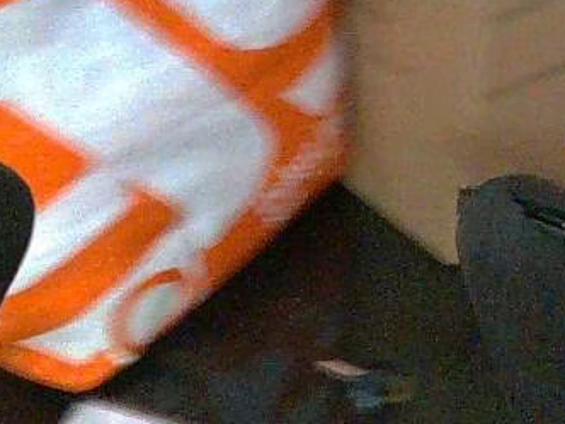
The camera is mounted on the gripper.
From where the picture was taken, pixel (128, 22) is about 331 millimeters away.
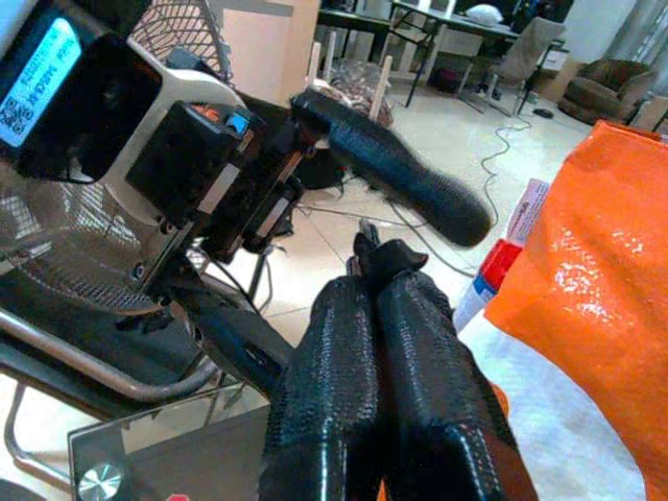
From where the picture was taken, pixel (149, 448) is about 372 millimeters away.
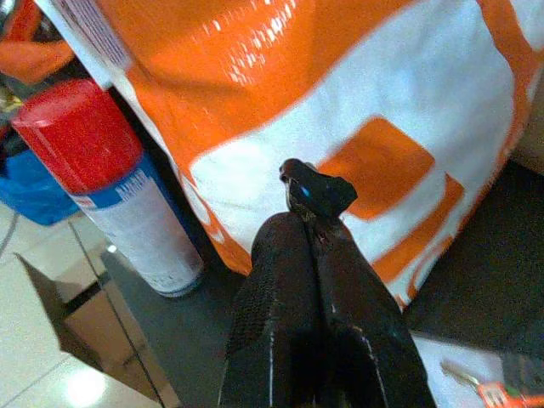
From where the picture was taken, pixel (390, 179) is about 180 millimeters away.
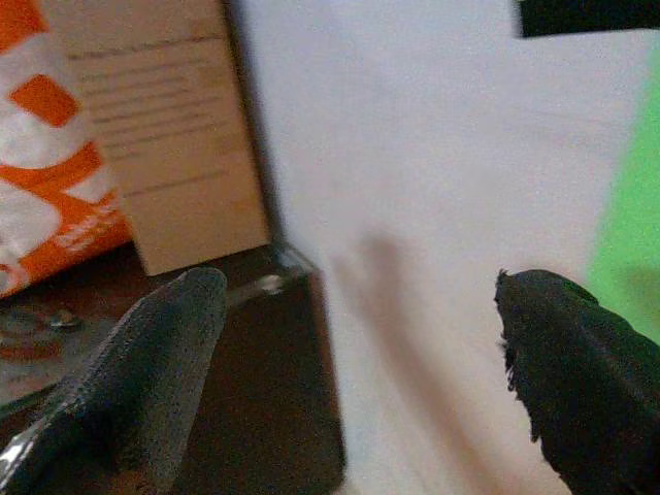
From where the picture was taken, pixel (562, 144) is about 212 millimeters away.
